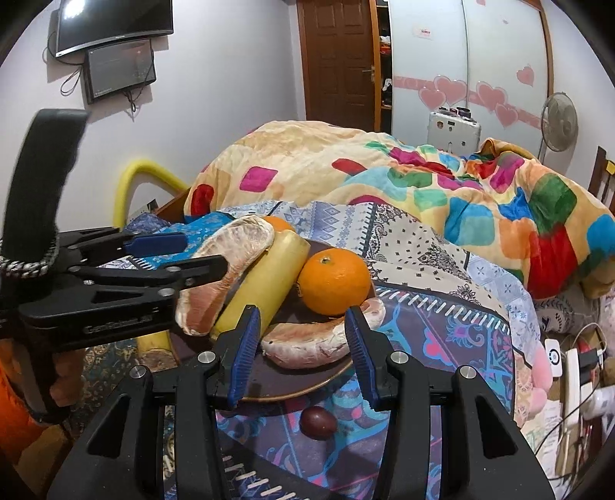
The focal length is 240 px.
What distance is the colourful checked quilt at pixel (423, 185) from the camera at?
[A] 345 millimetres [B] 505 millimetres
B
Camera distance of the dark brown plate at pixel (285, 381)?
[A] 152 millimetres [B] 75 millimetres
A
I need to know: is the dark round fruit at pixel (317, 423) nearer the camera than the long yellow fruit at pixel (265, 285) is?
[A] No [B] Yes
B
